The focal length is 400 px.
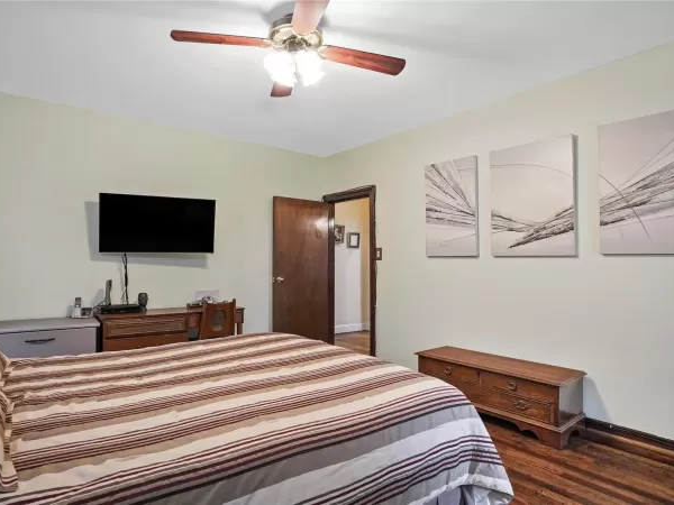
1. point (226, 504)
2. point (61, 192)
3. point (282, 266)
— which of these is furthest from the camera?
point (282, 266)

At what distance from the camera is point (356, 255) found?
23.1ft

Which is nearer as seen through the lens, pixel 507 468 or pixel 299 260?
pixel 507 468

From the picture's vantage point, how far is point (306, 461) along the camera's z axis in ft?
3.77

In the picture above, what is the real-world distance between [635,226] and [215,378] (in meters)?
2.72

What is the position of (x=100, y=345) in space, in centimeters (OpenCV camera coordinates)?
(-192, 75, 322)

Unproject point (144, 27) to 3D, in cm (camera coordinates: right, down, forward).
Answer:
(-114, -133, 235)

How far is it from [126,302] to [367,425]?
10.6 ft

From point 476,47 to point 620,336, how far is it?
2.13 meters

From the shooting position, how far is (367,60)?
225 centimetres

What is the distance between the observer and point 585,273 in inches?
115

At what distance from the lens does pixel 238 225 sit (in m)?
4.59

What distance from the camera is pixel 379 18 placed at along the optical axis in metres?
2.29

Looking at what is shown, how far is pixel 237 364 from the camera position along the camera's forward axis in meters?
1.92

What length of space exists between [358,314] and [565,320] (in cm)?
429

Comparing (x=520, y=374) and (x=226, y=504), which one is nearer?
(x=226, y=504)

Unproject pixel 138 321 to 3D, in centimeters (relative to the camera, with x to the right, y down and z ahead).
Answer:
(-170, 59, 340)

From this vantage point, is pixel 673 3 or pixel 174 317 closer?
pixel 673 3

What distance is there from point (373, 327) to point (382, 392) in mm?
3049

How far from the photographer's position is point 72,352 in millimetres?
3065

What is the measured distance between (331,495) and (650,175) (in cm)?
273

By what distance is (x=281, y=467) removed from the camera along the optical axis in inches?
43.6

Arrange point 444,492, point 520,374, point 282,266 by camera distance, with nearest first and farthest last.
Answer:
point 444,492 < point 520,374 < point 282,266
